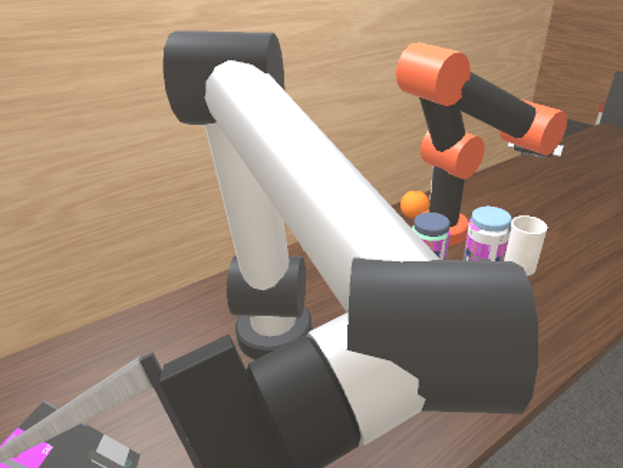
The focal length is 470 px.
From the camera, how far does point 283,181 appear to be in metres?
0.368

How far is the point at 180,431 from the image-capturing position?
0.822 ft

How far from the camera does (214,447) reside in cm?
24.1

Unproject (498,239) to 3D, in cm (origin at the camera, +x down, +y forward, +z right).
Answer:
(0.9, 79.3, 33.0)

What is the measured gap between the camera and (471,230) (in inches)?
32.19

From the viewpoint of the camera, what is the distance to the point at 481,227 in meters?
0.797

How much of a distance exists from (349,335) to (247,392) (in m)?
0.060

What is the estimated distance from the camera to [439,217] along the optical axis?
32.30 inches

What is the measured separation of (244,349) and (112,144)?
571 millimetres

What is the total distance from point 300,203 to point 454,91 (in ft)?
1.811

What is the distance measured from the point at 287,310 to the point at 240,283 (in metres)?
0.080

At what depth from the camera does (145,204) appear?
115.2 centimetres

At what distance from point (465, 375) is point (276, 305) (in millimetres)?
473

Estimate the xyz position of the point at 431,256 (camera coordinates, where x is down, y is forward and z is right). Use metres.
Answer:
(0.014, 0.296, 0.078)

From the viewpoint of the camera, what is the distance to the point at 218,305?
873 millimetres

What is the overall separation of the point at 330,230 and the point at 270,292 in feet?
1.266

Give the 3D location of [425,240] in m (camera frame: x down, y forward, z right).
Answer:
(0.011, 0.799, 0.199)

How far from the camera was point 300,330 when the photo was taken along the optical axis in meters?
0.753
